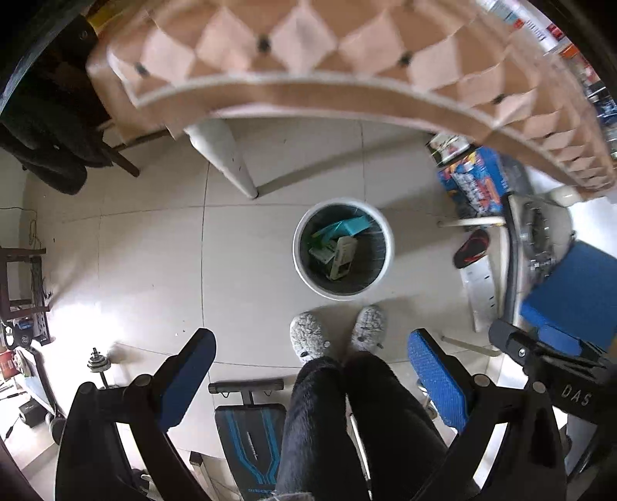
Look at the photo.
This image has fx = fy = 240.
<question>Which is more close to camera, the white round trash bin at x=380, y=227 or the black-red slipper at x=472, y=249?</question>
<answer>white round trash bin</answer>
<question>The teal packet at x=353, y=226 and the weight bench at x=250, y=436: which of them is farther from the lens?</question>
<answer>weight bench</answer>
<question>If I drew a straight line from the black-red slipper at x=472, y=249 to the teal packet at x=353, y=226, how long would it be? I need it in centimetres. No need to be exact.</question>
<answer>64</answer>
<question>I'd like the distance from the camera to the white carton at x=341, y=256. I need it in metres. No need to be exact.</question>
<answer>0.68</answer>
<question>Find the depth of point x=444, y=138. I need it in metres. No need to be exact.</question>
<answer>0.70</answer>
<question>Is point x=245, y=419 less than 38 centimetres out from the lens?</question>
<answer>No.</answer>
